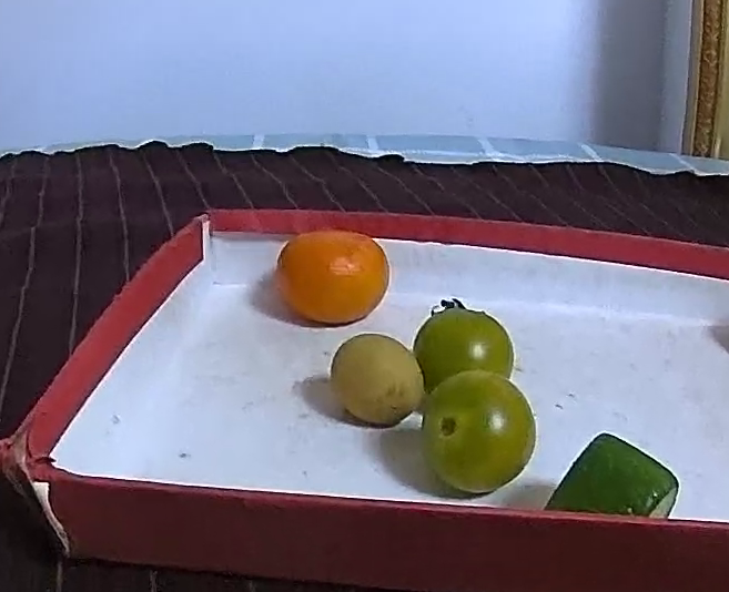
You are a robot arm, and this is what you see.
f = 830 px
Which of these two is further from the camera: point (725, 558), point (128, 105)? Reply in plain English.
Between point (725, 558) and point (128, 105), the one lying at greater depth is point (128, 105).
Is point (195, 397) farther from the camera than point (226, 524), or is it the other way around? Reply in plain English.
In this photo, of point (195, 397) and point (226, 524), the more distant one is point (195, 397).
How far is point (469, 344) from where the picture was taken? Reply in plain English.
Point (469, 344) lies at roughly 10.5 inches from the camera.
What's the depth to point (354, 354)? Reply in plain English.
Point (354, 354) sits 10.4 inches from the camera.
